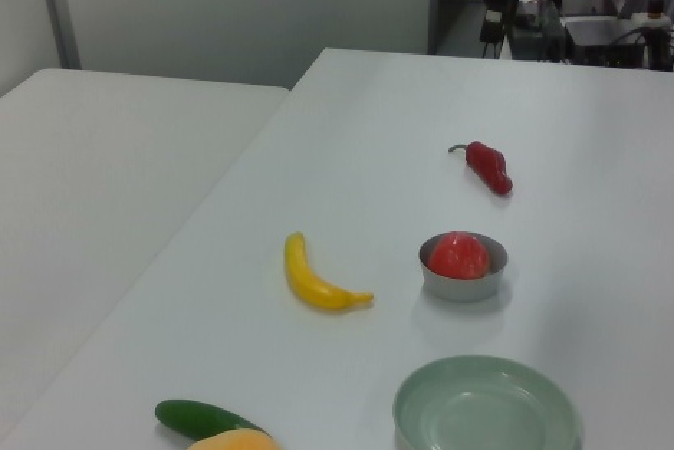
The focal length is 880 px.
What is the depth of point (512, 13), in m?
1.063
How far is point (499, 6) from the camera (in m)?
0.954
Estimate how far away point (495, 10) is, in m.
0.971
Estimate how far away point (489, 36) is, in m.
0.989
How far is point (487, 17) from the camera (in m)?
0.979
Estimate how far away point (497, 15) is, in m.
0.974
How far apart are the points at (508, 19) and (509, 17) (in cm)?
0.2
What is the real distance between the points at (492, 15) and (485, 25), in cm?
1.3
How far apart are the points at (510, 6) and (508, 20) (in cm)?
1.7
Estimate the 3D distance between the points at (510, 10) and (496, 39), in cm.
9.4
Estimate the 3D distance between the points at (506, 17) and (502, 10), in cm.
10.1
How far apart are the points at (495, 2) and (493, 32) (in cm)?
4.0
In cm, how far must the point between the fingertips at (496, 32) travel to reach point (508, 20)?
4.4
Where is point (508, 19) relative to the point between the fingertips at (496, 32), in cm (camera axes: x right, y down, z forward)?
2.1, -2.4, 3.0
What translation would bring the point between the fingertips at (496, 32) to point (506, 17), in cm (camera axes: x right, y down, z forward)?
2.0, -2.6, 3.0
